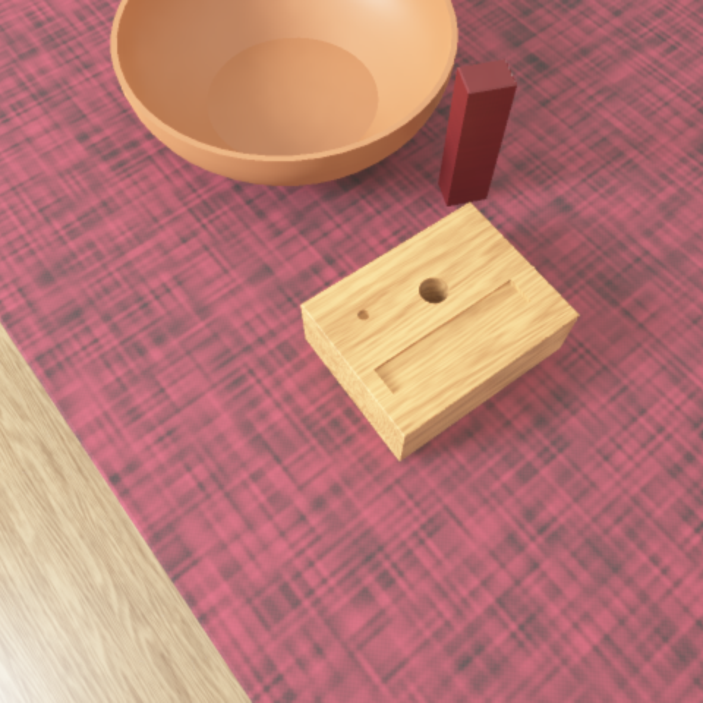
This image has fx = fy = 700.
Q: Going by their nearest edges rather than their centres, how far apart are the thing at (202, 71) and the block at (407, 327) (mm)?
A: 52 millimeters
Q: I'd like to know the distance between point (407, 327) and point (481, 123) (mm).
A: 117 millimeters
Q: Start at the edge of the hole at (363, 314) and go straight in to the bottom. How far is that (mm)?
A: 3 millimeters
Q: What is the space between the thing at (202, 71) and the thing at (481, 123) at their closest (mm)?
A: 14 millimeters
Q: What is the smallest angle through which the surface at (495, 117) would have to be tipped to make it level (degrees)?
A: 90°
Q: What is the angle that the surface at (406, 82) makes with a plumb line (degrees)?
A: 54°
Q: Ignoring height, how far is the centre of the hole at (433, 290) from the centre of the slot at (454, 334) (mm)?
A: 27 millimeters
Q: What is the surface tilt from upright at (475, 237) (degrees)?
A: 90°
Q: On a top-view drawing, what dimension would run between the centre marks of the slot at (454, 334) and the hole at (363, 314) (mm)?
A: 46 millimeters
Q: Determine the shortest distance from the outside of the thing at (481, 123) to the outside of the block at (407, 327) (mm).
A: 26 millimeters
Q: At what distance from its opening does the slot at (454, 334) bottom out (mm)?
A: 3 millimeters
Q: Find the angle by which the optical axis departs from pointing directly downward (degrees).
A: 26°
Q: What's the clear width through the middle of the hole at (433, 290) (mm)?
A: 16 millimeters
